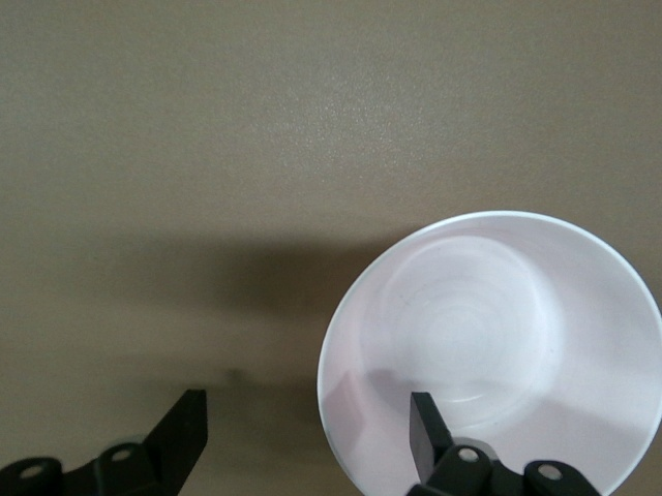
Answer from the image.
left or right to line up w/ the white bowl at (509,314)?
right
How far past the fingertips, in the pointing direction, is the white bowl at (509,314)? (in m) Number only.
0.011
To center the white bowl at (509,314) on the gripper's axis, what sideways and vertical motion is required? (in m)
0.086 to the right / 0.035 up
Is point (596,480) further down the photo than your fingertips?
yes
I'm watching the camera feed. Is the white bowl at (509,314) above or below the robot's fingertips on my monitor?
above
